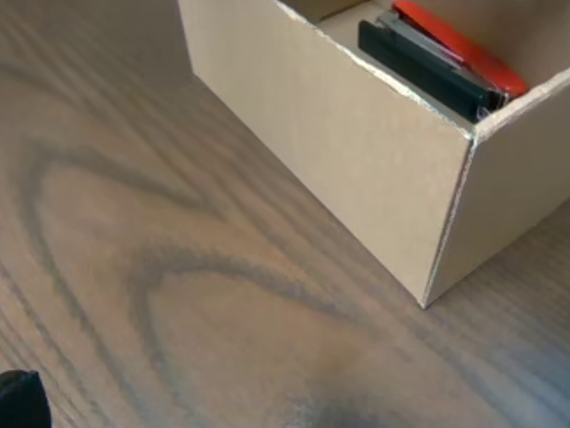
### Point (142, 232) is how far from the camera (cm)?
26.4 centimetres

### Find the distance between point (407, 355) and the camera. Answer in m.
0.222 metres

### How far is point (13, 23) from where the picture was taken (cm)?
36.9 centimetres

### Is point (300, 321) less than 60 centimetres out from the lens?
yes

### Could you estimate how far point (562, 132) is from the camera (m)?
0.194 metres

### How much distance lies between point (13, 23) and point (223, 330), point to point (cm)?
26.5 centimetres

